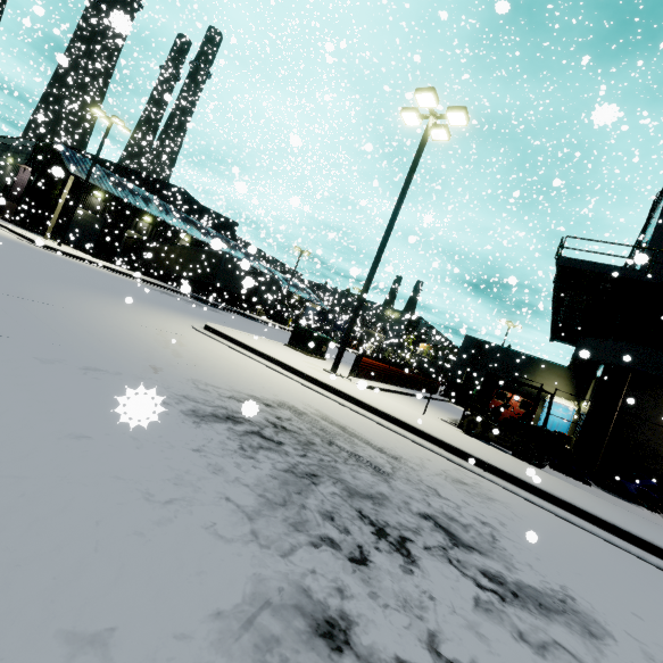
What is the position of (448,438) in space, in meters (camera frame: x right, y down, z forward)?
(2.77, 2.52, 8.57)

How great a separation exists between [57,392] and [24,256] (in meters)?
14.3

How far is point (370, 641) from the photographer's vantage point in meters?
2.07

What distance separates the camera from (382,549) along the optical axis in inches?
122

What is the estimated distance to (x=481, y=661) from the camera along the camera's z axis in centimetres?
224

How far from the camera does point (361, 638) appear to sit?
207 centimetres

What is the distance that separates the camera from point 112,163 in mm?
34987

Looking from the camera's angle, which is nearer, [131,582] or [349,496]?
[131,582]

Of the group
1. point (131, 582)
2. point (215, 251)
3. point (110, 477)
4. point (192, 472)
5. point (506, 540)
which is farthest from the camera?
point (215, 251)

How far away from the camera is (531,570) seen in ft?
12.5

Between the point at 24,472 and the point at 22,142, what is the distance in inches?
1846

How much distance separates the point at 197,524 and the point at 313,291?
7313cm

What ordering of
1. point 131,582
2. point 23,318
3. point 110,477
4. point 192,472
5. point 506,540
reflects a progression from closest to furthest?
point 131,582, point 110,477, point 192,472, point 506,540, point 23,318

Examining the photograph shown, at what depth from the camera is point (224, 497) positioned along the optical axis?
295 centimetres

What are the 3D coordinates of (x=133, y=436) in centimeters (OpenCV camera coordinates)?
(-180, 95, 338)

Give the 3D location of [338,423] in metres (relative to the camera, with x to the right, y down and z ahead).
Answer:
(0.14, 1.75, 6.94)

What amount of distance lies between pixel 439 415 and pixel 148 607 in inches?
540

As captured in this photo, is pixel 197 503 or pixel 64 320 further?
pixel 64 320

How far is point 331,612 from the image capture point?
7.15 ft

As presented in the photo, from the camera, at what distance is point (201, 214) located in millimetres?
43900

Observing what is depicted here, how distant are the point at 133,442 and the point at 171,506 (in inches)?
37.9

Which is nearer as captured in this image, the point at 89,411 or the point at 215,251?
the point at 89,411

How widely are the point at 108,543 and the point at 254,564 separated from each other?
2.76 feet
